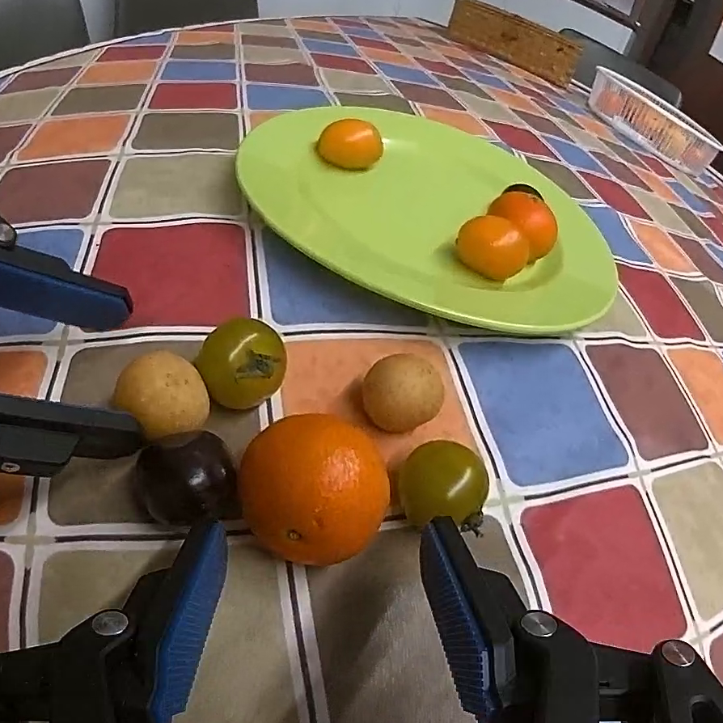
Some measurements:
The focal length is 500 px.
Measured from the camera, the closer of the green plate at (x=386, y=225) and the large orange at (x=314, y=477) is the large orange.
The distance between the camera and the dark purple fruit at (x=183, y=477) comes out to 12cm.
The real width of the large orange at (x=314, y=477) is roughly 4cm.
The camera sees the white basket at (x=641, y=116) at a depth of 57cm.
